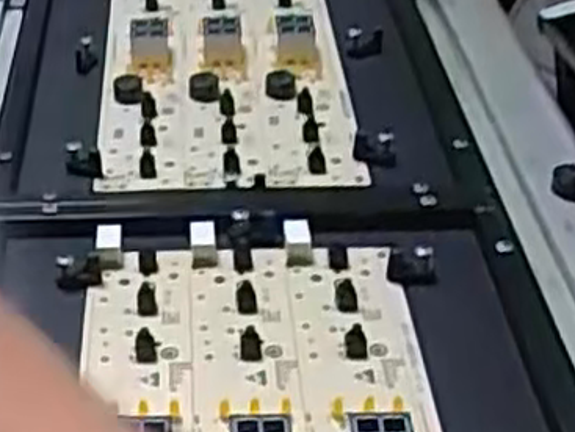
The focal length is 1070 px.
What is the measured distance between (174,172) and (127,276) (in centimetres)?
8.3

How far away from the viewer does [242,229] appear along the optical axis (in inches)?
18.81

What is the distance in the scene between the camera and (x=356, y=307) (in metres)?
0.447

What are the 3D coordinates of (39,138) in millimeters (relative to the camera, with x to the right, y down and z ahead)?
(-121, -39, 520)

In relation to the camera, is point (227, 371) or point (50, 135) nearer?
point (227, 371)

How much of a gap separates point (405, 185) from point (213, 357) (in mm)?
140

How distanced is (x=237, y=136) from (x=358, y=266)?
0.378 feet

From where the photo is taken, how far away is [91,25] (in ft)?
2.052

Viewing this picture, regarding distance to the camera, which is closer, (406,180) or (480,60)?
(406,180)

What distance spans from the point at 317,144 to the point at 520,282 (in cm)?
13.6

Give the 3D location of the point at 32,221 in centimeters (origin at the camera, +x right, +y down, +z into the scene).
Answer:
(-11.4, 0.2, 47.2)

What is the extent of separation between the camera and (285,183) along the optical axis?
0.521 meters

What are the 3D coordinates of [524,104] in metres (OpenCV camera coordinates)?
(0.119, -0.057, 0.573)

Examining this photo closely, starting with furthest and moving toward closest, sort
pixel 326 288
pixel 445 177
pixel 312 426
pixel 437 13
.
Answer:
1. pixel 437 13
2. pixel 445 177
3. pixel 326 288
4. pixel 312 426

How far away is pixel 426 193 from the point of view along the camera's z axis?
1.630ft

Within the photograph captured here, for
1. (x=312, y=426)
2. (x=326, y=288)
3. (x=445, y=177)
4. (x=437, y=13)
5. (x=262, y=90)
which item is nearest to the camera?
(x=312, y=426)

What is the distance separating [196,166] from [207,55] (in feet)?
0.346

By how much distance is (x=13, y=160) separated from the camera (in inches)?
20.20

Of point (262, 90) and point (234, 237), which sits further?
point (262, 90)

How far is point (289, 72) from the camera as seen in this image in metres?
0.595

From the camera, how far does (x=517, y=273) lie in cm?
46.0

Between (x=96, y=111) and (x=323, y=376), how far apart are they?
22.2cm

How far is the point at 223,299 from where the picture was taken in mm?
444
